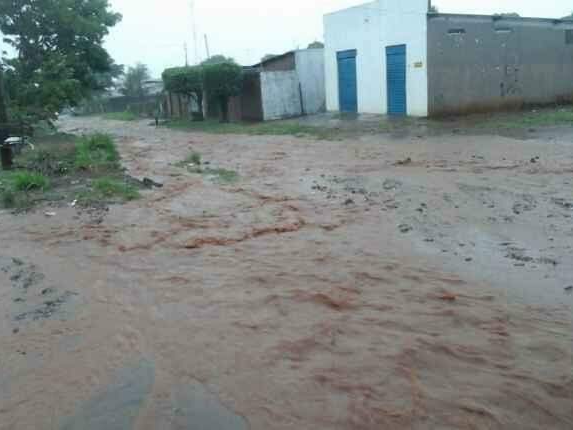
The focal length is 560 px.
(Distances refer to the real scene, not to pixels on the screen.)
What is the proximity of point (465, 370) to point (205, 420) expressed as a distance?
1.67m

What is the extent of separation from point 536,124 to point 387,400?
606 inches

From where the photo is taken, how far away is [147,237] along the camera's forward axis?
23.3ft

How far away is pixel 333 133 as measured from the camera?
1846 cm

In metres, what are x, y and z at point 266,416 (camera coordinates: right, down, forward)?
(-0.12, 1.18, 3.28)

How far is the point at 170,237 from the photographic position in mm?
7098

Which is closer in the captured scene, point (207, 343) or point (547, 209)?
point (207, 343)

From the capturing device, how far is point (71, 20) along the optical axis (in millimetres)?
23475

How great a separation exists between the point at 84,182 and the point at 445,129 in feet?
36.4

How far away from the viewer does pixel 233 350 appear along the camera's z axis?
4082 mm

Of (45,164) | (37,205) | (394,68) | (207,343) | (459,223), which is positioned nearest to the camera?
(207,343)

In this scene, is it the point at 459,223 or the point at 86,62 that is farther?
the point at 86,62

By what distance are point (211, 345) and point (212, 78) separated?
77.8ft

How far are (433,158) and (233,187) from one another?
4.48m

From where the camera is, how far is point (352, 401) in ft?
11.0

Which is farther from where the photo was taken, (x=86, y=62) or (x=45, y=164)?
(x=86, y=62)

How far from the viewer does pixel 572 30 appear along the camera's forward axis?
78.3 ft

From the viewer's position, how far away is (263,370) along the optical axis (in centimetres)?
379

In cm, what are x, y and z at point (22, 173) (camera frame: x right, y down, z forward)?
(-511, -80, 1075)

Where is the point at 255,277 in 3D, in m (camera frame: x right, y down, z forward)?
(-0.31, 0.62, 5.53)

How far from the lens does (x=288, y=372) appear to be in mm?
3739

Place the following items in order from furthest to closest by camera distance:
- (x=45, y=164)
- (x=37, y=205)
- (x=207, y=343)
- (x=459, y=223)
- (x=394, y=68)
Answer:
(x=394, y=68) > (x=45, y=164) > (x=37, y=205) > (x=459, y=223) > (x=207, y=343)

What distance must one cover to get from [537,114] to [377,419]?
62.3 feet
